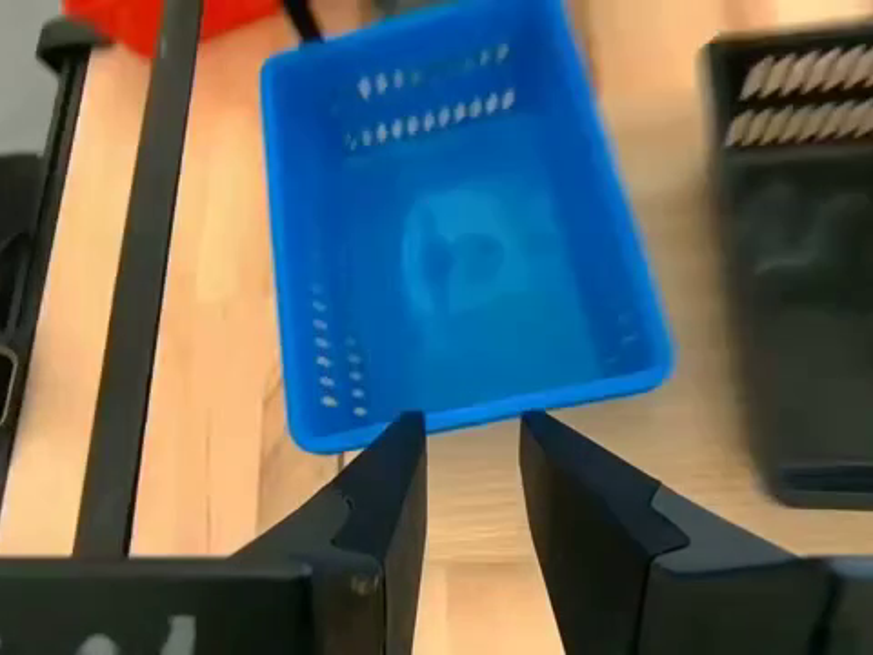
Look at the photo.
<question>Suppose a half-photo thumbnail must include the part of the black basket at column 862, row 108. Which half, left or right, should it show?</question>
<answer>Right</answer>
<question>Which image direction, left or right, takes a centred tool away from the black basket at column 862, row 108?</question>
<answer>Left</answer>
